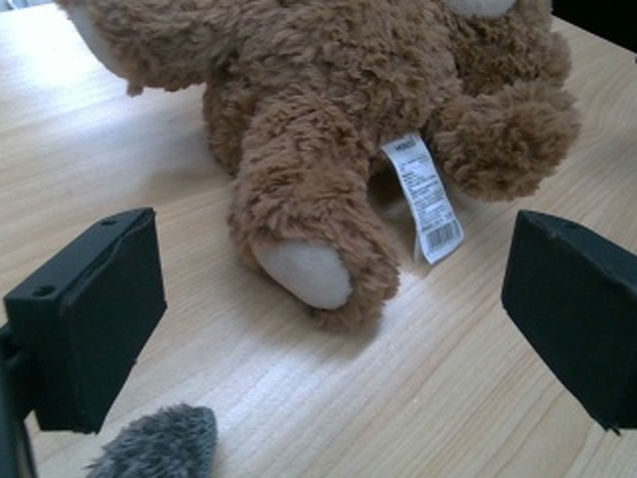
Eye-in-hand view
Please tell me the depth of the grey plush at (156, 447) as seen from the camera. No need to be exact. 0.15 metres
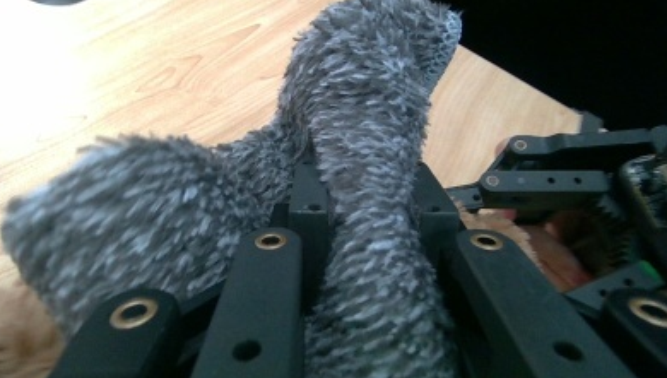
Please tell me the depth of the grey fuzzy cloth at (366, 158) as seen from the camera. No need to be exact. 0.09 metres
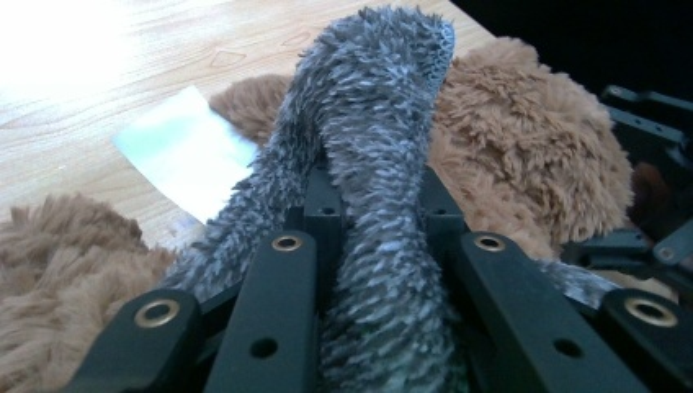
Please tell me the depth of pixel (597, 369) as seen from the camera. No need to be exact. 0.05 metres
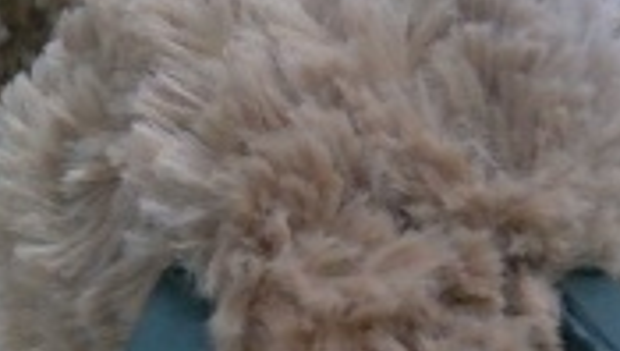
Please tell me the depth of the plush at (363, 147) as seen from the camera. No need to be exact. 0.08 metres
